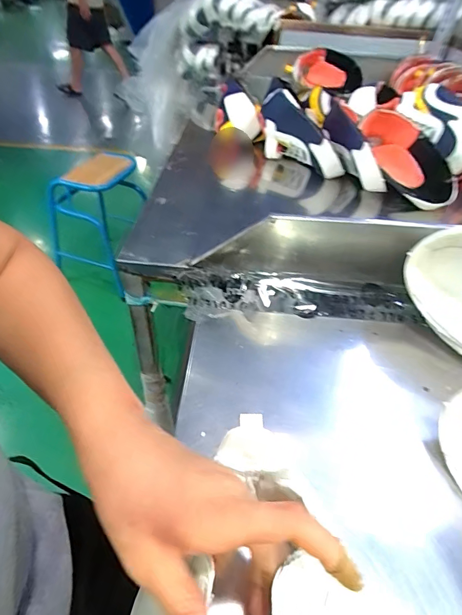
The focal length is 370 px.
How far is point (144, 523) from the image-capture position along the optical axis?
0.189 metres

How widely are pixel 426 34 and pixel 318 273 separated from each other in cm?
142.9

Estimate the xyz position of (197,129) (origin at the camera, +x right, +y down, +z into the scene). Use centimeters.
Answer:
(-16.3, -86.3, 180.1)

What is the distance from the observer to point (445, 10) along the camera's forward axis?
1.278 meters

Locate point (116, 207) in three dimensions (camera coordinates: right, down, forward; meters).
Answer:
(-0.594, -0.517, 1.928)

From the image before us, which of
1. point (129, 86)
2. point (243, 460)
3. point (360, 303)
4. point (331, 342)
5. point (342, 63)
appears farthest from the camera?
point (129, 86)

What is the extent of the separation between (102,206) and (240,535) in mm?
1990

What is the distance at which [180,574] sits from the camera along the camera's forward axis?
18.8cm

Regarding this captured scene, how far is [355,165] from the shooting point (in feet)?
2.350

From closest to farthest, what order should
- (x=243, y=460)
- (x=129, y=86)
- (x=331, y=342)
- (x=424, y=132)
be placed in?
(x=243, y=460) → (x=331, y=342) → (x=424, y=132) → (x=129, y=86)

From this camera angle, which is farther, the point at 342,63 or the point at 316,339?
the point at 342,63

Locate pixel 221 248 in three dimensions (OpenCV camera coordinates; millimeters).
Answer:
(-13, -77, 486)

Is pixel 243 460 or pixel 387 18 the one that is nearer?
pixel 243 460

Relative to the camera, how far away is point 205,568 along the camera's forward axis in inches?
8.15

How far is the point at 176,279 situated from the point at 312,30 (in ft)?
4.425

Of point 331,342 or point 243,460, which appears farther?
point 331,342

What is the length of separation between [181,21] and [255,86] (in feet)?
1.515

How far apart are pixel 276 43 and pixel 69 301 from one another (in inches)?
58.90

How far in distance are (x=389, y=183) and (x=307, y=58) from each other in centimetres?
91.8

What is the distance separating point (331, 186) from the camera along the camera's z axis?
2.619 feet

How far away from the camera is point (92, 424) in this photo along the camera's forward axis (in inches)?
8.71

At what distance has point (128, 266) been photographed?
0.532 m

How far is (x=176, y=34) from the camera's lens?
1.626 m
